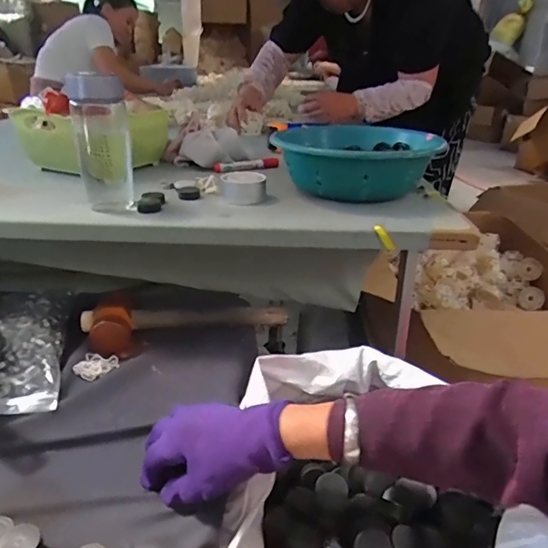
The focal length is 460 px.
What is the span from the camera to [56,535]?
1.323ft

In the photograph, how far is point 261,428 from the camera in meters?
0.391

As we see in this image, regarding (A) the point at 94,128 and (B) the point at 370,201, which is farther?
(B) the point at 370,201

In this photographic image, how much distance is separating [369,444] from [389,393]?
0.152 feet

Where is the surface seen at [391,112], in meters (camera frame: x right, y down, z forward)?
(0.349, -0.479, 1.349)

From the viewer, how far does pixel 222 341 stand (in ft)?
2.335

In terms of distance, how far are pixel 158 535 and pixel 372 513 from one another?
0.651 ft

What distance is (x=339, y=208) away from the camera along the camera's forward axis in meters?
0.643

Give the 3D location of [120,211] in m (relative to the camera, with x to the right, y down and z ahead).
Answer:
(-0.214, -0.086, 0.633)

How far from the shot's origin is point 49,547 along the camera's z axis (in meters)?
0.395

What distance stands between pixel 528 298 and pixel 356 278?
2.808 ft

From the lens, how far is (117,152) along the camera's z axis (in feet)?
2.033

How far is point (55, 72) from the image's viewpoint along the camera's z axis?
2105mm

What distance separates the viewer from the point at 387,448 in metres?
0.370

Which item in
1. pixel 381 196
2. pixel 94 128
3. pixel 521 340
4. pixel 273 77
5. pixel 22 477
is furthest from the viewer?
pixel 273 77

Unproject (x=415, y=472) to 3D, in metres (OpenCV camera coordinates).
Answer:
(0.114, 0.161, 0.368)

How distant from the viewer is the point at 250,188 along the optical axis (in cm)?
65.9

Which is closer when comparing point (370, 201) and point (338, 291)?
point (370, 201)

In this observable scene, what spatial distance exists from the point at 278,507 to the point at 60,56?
87.87 inches

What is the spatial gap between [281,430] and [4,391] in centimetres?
35.5

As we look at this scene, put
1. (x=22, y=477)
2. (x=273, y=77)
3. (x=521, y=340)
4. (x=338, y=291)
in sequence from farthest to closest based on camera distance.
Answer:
(x=273, y=77)
(x=521, y=340)
(x=338, y=291)
(x=22, y=477)

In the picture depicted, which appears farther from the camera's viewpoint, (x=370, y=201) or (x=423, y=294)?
(x=423, y=294)

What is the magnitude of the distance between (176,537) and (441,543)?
243mm
